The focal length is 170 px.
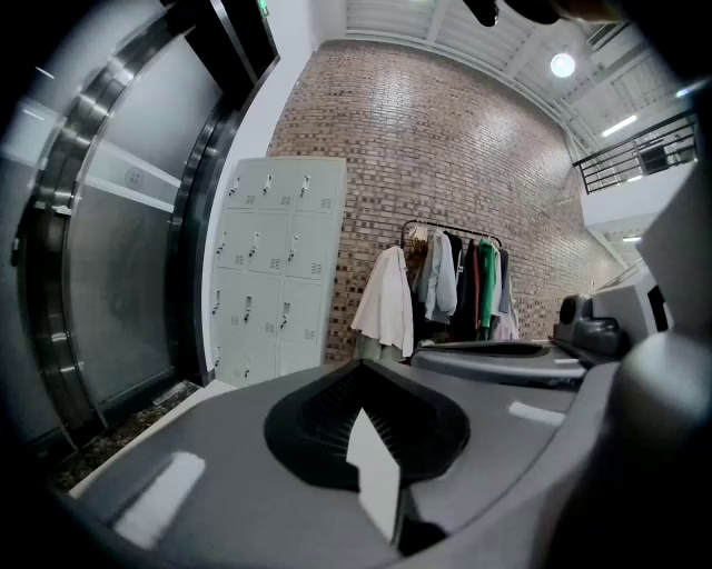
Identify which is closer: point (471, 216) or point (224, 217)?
point (224, 217)

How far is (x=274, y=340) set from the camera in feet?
3.474

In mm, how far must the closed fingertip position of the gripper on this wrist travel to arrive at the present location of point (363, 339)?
1160

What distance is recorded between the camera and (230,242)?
1.033 metres

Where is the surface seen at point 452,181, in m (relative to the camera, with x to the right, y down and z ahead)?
(1.014, -1.072, 1.485)

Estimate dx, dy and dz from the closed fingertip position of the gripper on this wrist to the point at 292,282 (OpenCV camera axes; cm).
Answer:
(-43.1, -5.0, 94.6)

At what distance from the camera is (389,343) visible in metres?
1.028

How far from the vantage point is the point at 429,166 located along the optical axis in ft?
4.833

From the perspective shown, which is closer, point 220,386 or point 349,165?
point 220,386

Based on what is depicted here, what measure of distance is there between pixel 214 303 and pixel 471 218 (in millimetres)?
2466

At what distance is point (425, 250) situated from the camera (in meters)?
1.437

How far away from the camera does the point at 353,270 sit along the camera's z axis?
148.5 centimetres

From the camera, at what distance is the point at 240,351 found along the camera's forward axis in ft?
3.448

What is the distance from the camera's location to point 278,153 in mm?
1426

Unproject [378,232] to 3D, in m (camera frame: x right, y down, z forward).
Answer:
(0.200, -0.450, 1.479)

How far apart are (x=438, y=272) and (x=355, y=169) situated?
49.10 inches

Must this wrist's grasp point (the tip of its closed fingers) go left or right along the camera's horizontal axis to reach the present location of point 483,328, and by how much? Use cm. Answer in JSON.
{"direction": "right", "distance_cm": 97.2}

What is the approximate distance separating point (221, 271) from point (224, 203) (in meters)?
0.526

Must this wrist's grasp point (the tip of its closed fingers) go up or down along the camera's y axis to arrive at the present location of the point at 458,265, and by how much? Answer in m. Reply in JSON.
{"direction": "up", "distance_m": 0.172}

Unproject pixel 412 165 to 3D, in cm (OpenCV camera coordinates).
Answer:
(56.7, -120.4, 146.7)

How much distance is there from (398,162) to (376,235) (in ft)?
2.697

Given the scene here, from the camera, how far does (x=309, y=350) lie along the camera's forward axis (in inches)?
42.05

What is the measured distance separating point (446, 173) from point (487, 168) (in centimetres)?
67.4

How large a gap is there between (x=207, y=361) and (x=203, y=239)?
3.048 feet

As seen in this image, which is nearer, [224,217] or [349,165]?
[224,217]
